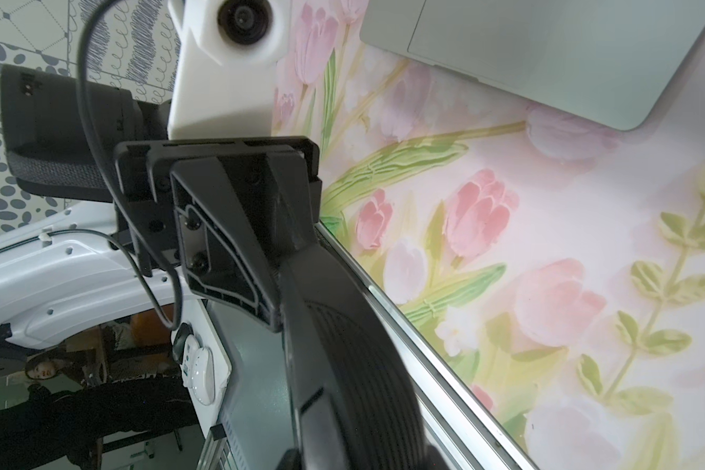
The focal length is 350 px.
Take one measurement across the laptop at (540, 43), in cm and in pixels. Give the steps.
Real size ≈ 29.1 cm
Endpoints: (366, 43), (693, 43)
Size in the image = 693 - 366 = 327 px
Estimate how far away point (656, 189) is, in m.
0.223
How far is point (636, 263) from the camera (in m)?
0.231
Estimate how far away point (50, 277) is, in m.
0.294
